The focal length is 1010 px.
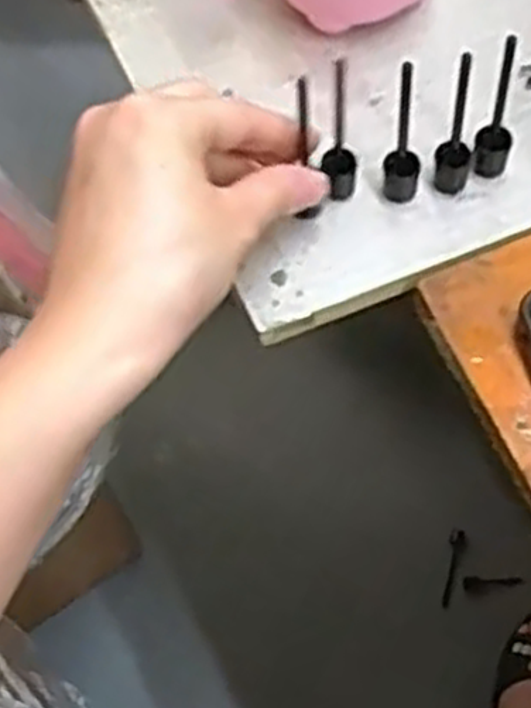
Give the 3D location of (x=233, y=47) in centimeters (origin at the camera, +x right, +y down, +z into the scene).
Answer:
(-1.3, -13.2, 47.8)

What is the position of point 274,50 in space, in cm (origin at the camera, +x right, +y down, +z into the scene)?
(0.5, -13.0, 47.7)

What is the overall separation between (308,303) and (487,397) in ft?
0.266

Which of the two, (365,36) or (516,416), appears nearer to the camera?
(516,416)

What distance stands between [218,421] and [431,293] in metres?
0.770

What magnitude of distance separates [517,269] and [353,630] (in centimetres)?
74.8

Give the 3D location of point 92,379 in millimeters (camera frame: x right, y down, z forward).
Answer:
(-54, 9, 326)

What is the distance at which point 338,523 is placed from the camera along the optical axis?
112.6cm

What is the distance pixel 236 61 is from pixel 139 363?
0.194 meters

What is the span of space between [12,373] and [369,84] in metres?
0.222

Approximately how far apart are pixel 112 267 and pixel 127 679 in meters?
0.809

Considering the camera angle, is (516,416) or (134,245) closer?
(134,245)

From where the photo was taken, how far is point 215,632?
109.5 cm

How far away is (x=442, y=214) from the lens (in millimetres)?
425

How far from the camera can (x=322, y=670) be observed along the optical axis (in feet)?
3.474

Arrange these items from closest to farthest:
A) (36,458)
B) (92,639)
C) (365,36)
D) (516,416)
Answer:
(36,458)
(516,416)
(365,36)
(92,639)

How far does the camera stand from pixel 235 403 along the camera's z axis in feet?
3.803

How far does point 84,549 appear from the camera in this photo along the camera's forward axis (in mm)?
1063

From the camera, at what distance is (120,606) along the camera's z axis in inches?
42.86

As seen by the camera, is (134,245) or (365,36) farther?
(365,36)

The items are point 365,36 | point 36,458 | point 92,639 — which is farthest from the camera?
point 92,639

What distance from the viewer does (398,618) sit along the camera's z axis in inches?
41.82

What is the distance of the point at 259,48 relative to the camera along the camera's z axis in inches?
18.78
